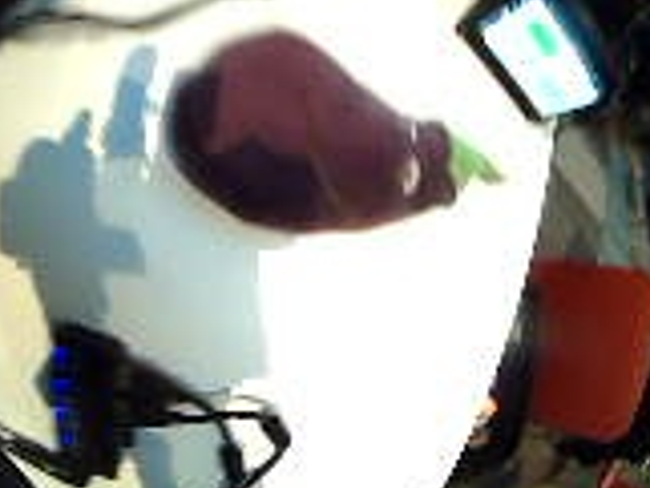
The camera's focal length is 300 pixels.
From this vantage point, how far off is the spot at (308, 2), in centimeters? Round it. Around 16 cm.
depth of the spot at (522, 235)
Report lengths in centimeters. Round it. 25 cm.
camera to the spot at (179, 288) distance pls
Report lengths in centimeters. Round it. It's 16 cm away.
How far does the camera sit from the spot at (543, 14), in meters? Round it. The camera is 0.13 m from the spot at (543, 14).
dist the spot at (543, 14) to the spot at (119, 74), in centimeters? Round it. roughly 27 cm
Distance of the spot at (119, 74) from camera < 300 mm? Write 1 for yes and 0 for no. 1
